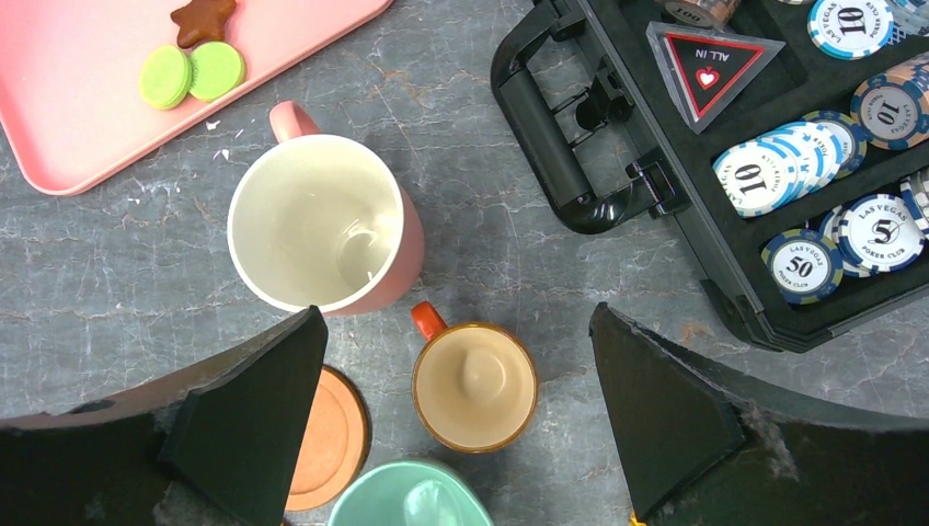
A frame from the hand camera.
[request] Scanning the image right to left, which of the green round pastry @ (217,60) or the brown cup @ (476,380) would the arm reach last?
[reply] the green round pastry
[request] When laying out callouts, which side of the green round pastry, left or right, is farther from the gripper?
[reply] left
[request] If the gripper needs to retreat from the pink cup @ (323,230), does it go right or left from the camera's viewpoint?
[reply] right
